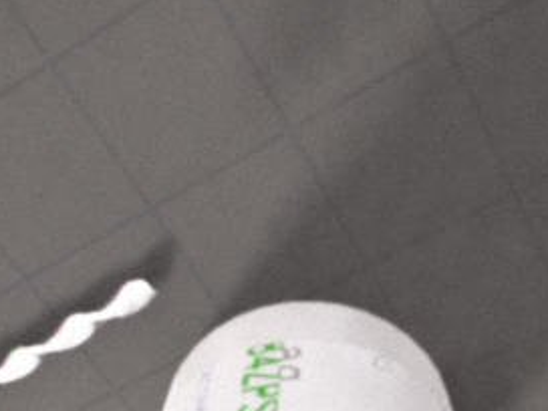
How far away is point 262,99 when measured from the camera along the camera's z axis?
0.120 metres

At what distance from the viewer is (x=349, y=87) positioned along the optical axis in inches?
4.66

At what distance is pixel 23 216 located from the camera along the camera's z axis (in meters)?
0.129

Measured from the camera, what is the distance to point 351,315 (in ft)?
0.422

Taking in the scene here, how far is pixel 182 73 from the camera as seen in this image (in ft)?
0.391

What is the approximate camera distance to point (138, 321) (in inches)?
5.32
